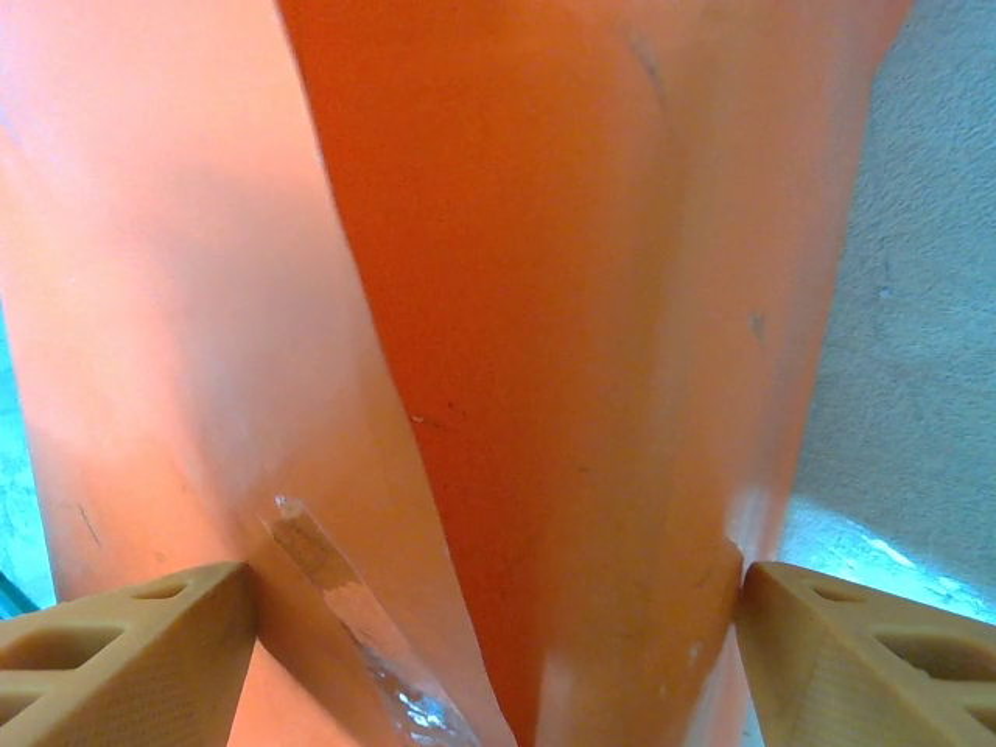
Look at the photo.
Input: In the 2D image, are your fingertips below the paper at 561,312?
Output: yes
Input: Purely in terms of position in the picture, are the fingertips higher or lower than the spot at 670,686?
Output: higher
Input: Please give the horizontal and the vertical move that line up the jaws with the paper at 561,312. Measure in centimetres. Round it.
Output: right by 1 cm, up by 5 cm
